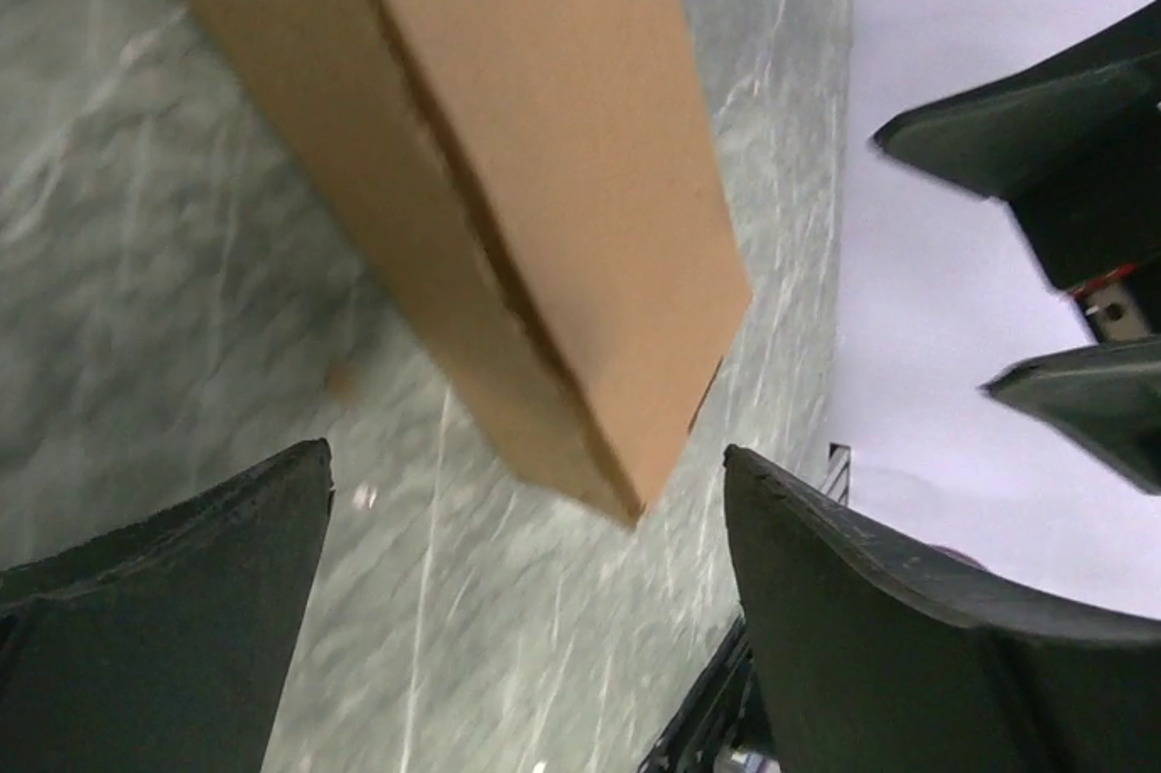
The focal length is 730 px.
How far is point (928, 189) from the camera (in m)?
0.554
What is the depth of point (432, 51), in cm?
11.8
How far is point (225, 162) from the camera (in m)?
0.145
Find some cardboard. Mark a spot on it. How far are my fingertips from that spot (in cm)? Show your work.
Where the fingertips would meet: pixel (525, 458), depth ≈ 14.9 cm
Cardboard: pixel (475, 90), depth ≈ 12.7 cm
Ahead = object depth - fingertip depth = 12.7 - 14.9 = -2.2 cm
Right of the fingertips ≈ -0.8 cm
Down from the fingertips ≈ -6.7 cm
Total distance = sqrt(ahead^2 + right^2 + down^2) = sqrt((-2.2)^2 + (-0.8)^2 + (-6.7)^2) = 7.1 cm
